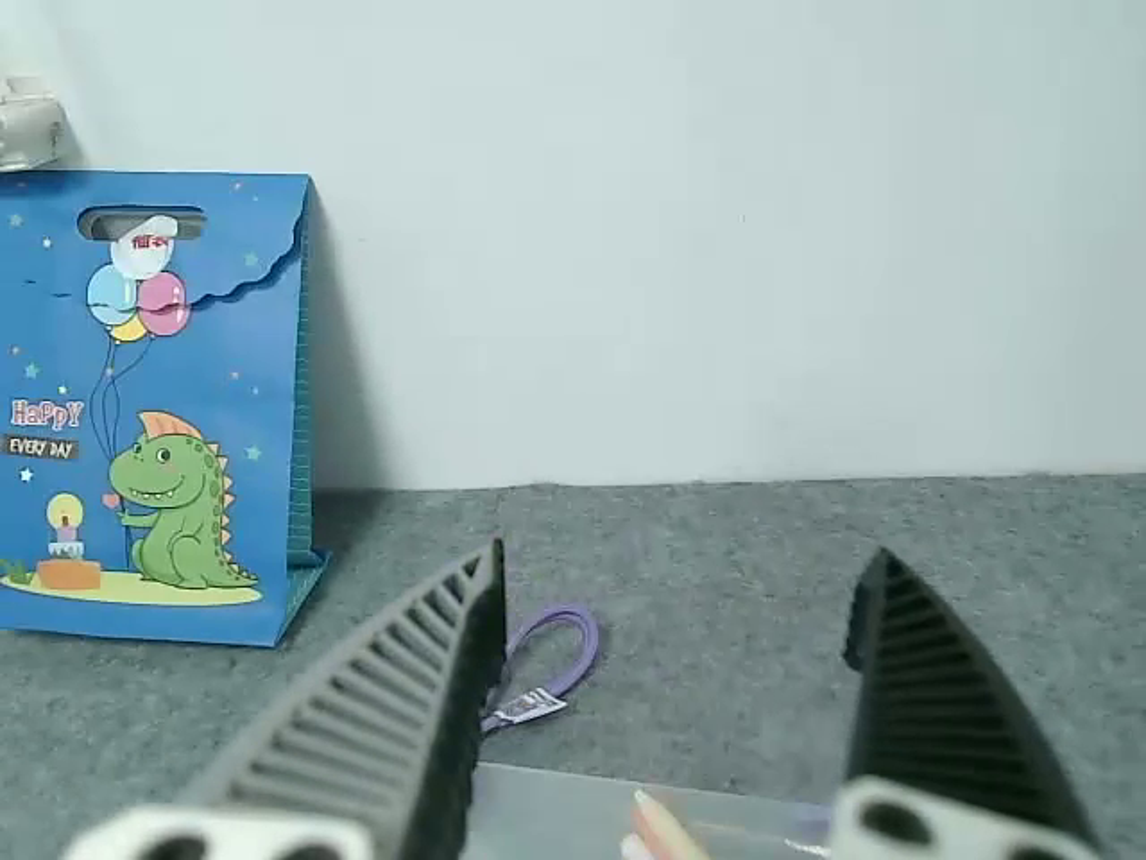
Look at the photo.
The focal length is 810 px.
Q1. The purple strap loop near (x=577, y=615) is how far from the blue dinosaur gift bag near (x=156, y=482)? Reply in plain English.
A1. Straight line: 0.245 metres.

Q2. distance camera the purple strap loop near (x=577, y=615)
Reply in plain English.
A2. I'd estimate 0.451 metres.

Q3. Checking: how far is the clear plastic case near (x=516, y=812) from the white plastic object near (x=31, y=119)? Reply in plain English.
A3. roughly 0.428 metres

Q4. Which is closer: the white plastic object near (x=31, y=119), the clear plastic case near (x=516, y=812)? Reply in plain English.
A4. The nearer one is the clear plastic case.

